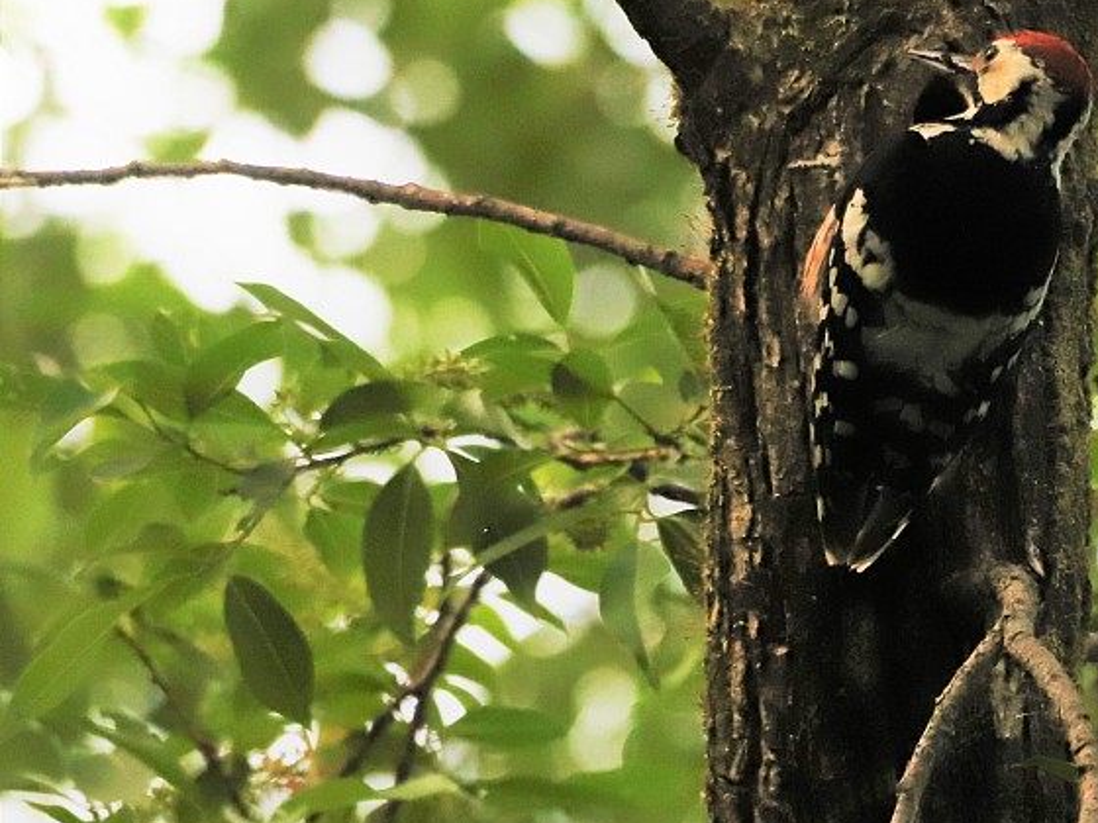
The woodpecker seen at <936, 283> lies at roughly 125.9 cm from the camera.
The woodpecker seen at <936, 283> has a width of 9.3 cm.
